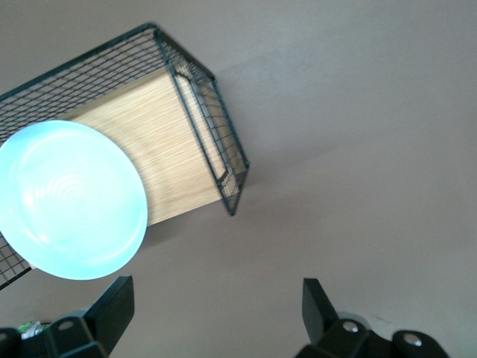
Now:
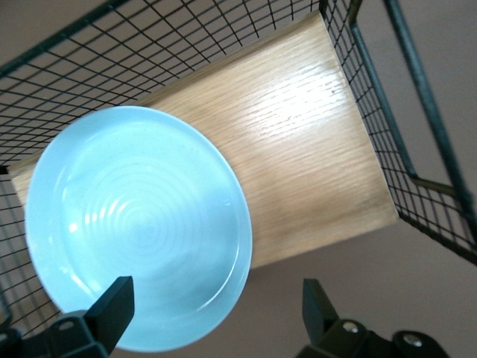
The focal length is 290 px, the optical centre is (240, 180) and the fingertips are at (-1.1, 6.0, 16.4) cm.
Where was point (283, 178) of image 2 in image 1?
[168, 166]
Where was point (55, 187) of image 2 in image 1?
[10, 174]
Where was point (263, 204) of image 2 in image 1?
[157, 183]
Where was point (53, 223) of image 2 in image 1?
[11, 199]
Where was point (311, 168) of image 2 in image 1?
[184, 160]
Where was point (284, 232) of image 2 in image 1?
[171, 200]
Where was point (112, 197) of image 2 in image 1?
[54, 179]
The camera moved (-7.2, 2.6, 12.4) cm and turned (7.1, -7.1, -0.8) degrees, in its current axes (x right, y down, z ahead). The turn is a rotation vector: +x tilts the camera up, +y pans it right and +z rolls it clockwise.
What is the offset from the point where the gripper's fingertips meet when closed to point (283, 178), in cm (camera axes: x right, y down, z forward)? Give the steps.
Same point in image 1: (168, 166)
Lens distortion: small
Without the rotation = (168, 166) rotated by (-7.1, 7.1, 0.8) degrees = (205, 201)
Disparity in x = 205 - 283 = -78 px
Pixels from centre = 205 - 240 = -35 px
Depth = (focal length * move right - pixels from centre * move ahead) / disparity = (290 * (-7.2) - (-35) * 12.4) / (-78) = (-2088 - (-434)) / (-78) = -1654 / (-78) = 21.2 cm
Right of the camera = (x - centre x) * depth / focal length = (283 - 240) * 21.2 / 290 = 3.1 cm
Down from the camera = (y - centre y) * depth / focal length = (178 - 180) * 21.2 / 290 = -0.1 cm
From the fingertips = (right, down, depth) - fingertips = (3.1, -0.1, 21.2) - (-1.1, 6.0, 16.4) = (4.2, -6.1, 4.8) cm
Is that point where the fingertips would close? no
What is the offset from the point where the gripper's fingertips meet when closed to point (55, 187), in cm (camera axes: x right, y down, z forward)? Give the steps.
Same point in image 1: (10, 174)
Lens distortion: small
Without the rotation = (10, 174) rotated by (-7.1, 7.1, 0.8) degrees = (63, 206)
Disparity in y = 206 - 187 = 19 px
Pixels from centre = 206 - 180 = 26 px
Depth = (focal length * move down - pixels from centre * move ahead) / disparity = (290 * 2.6 - 26 * 12.4) / 19 = (754 - 322.4) / 19 = 431.6 / 19 = 22.7 cm
Right of the camera ≈ -14.7 cm
Down from the camera ≈ 0.6 cm
From the fingertips = (right, down, depth) - fingertips = (-14.7, 0.6, 22.7) - (-1.1, 6.0, 16.4) = (-13.6, -5.4, 6.3) cm
Is that point where the fingertips would close? no
